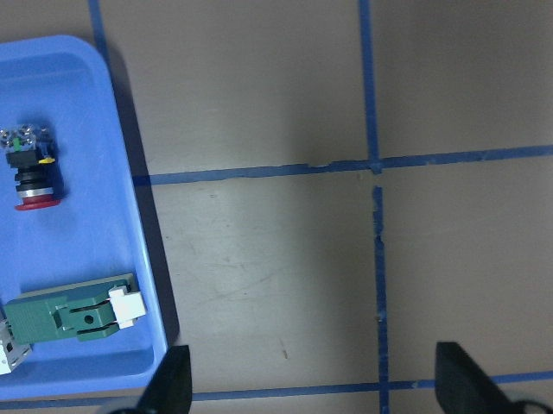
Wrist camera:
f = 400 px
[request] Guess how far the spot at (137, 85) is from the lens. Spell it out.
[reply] thirty-seven centimetres
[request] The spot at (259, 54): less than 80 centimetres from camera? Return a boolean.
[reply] true
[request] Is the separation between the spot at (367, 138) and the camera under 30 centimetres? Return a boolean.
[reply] false
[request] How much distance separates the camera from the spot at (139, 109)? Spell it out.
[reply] thirty-seven centimetres
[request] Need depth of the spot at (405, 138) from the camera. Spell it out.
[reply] thirty-eight centimetres
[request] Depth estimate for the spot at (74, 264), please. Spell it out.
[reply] forty centimetres
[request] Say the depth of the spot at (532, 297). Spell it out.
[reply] forty-one centimetres
